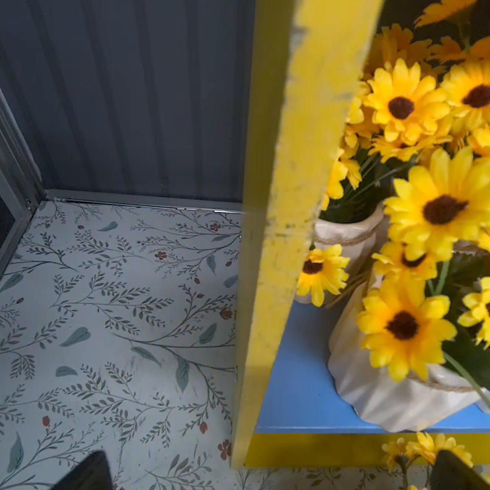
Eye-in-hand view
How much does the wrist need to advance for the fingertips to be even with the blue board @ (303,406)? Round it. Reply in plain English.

Estimated 4 in.

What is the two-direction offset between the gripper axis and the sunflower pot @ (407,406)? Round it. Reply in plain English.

Move 3 in to the right and 2 in down.

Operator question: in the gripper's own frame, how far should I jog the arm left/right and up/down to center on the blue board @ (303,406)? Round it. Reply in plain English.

In the gripper's frame, pointing the fingers straight at the blue board @ (303,406) calls for a shift of 1 in to the right and 3 in down.

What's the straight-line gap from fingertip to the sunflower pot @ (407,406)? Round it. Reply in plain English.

It measures 5 in.

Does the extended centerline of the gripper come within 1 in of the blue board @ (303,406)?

No.

